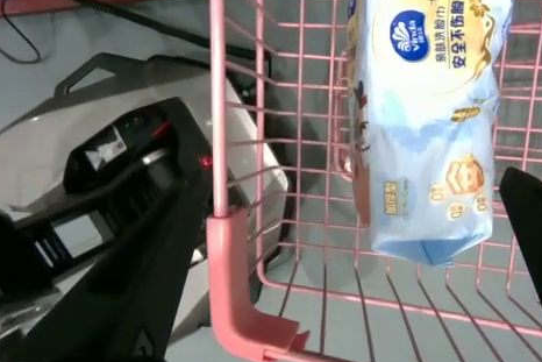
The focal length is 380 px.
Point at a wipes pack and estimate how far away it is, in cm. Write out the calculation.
Position in the image: (426, 29)
Edges: (351, 122), (491, 125)
Size in the image = √((491 - 351)² + (125 - 122)²) = 140 px
Real size ≈ 7.8 cm
Distance from the camera = focal length · real size / size in the image = 380 · 7.8 / 140 = 21.2 cm
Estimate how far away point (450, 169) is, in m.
0.205
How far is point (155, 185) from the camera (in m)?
0.796
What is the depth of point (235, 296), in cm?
22.9
